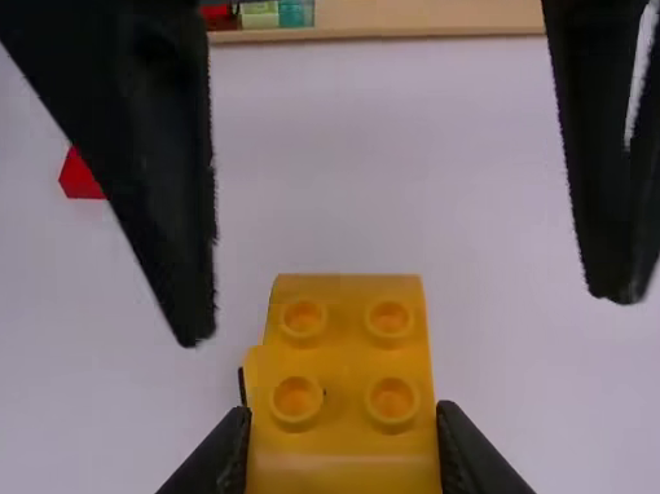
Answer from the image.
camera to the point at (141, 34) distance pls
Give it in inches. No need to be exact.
about 3 inches
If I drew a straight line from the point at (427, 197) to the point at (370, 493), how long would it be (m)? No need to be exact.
about 0.31 metres
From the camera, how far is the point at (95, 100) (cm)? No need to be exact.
about 7 centimetres
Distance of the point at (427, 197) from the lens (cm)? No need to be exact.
about 37 centimetres
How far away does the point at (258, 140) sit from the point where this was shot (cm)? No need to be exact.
about 39 centimetres
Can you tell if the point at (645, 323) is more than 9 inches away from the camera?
yep
